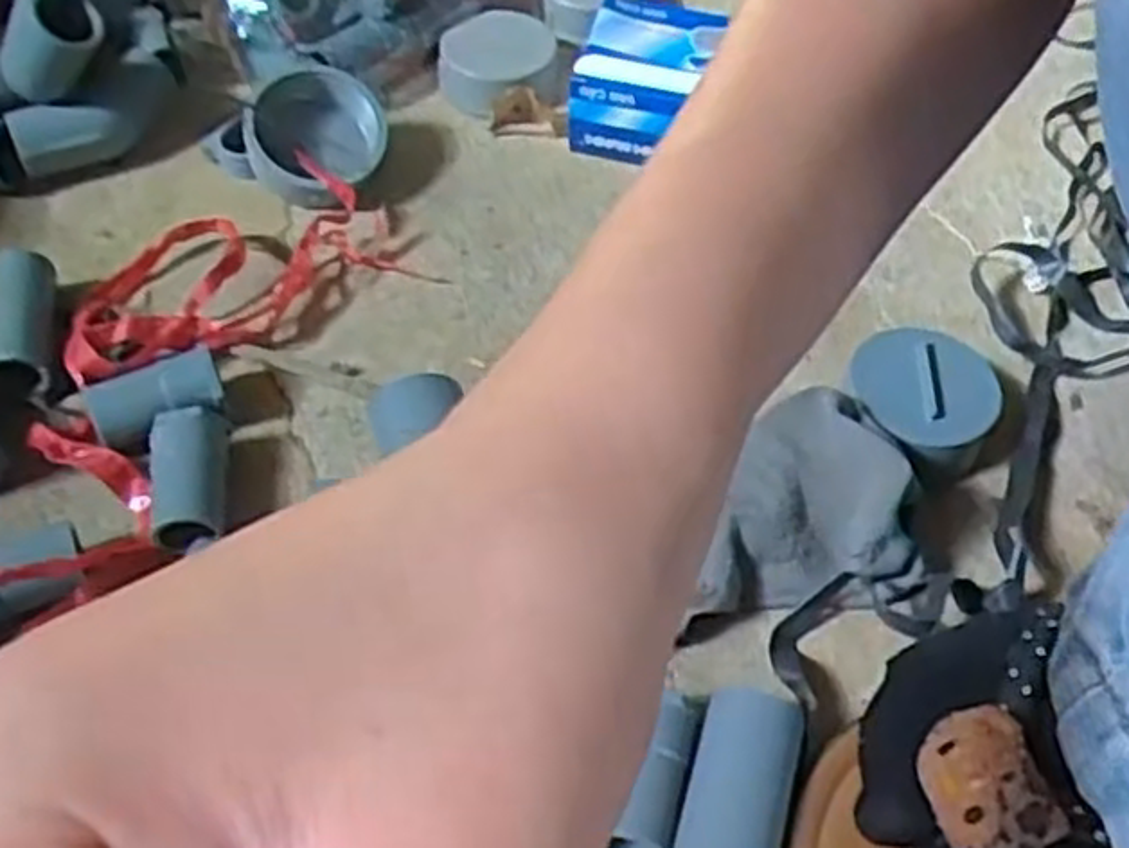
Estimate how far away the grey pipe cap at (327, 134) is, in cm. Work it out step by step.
Edges: (242, 136), (389, 136)
Actual size ≈ 7.1 cm
Apparent size = 389 − 242 = 147 px
Focal length ≈ 1170 px
Distance = focal length × actual size / apparent size = 1170 × 7.1 / 147 = 56.5 cm
